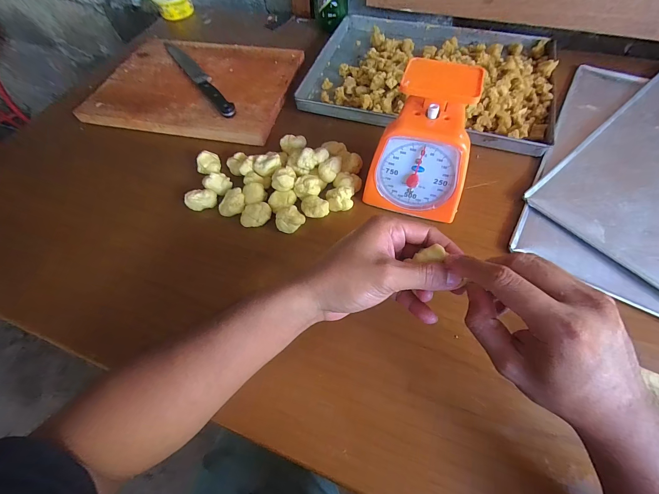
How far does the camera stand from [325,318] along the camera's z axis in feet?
0.87

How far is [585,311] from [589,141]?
0.41 m

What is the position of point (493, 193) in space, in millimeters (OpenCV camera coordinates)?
(233, -76, 410)

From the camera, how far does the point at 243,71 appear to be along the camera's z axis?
0.56m

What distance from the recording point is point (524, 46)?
1.836ft

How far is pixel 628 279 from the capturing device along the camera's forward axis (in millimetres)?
336

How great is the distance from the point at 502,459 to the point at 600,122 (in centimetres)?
52.3

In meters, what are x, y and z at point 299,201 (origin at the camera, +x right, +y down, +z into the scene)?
(-0.043, -0.064, 0.409)

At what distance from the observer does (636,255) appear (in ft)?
1.13

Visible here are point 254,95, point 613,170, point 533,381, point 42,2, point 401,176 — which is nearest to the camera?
point 533,381

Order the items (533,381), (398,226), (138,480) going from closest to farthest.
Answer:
(533,381) → (398,226) → (138,480)

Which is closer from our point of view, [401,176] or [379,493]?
[379,493]

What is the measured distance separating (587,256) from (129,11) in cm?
145.4

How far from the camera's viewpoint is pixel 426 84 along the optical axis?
0.959 feet

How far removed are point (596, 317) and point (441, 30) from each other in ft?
2.21

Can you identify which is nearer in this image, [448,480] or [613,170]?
[448,480]

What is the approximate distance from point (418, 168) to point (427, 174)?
0.044 ft

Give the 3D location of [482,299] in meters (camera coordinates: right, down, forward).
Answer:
(0.116, 0.040, 0.218)

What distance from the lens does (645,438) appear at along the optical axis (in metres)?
0.18

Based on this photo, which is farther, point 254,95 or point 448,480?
point 254,95

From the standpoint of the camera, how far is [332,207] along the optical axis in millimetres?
403

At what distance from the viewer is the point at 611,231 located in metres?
0.36

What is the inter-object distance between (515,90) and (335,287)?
1.609 ft
